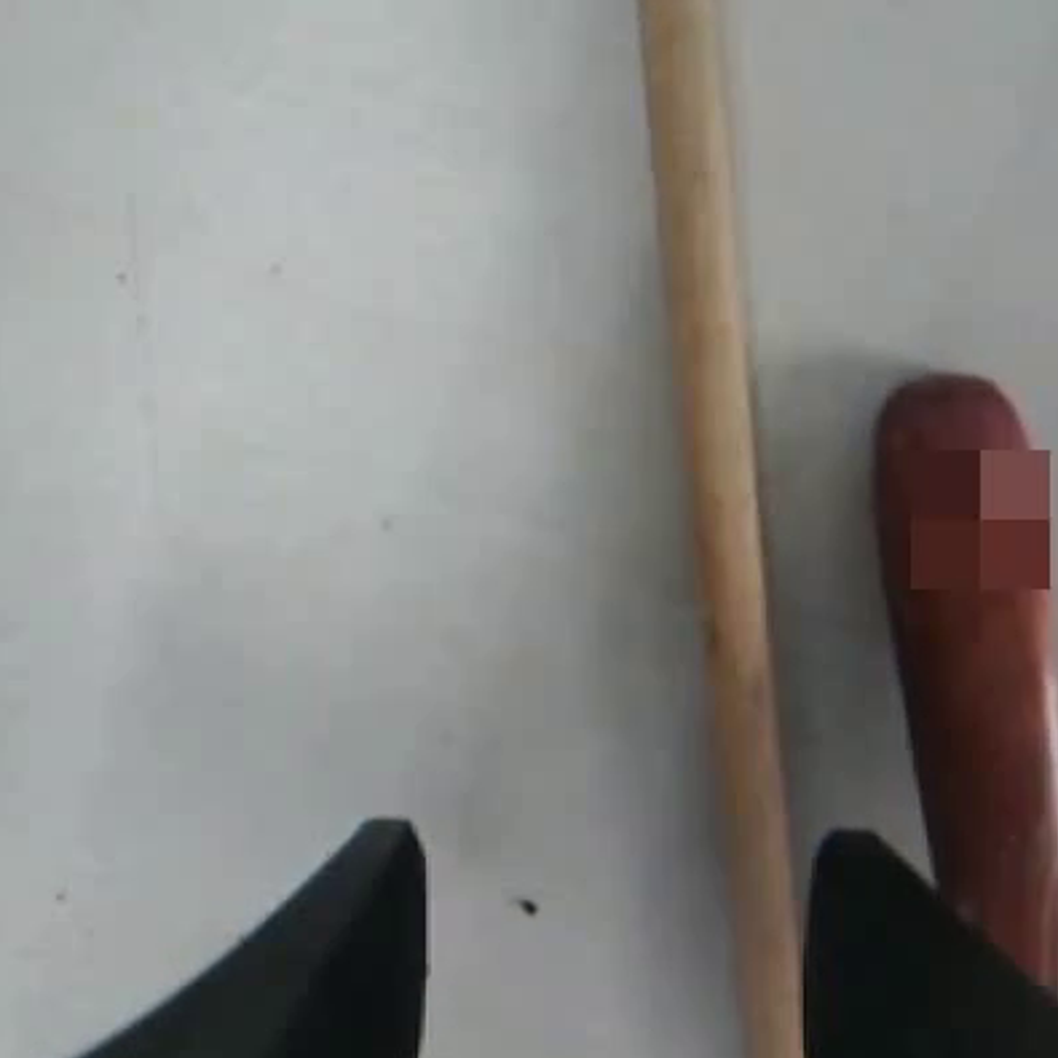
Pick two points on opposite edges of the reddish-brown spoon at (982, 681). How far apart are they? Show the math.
True size ≈ 1.6 cm
Edge pixels: (901, 685), (1056, 679)
Size in the image = √((1056 − 901)² + (685 − 679)²) = 155 px
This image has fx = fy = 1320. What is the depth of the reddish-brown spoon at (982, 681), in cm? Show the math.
Distance from the camera = focal length × true size / size in the image = 1320 × 1.6 / 155 = 13.6 cm
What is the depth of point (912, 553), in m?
0.130
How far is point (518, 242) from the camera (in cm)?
12.7
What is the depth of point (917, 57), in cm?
12.3
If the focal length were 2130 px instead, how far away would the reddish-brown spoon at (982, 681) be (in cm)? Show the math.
Distance from the camera = focal length × true size / size in the image = 2130 × 1.6 / 155 = 22.0 cm
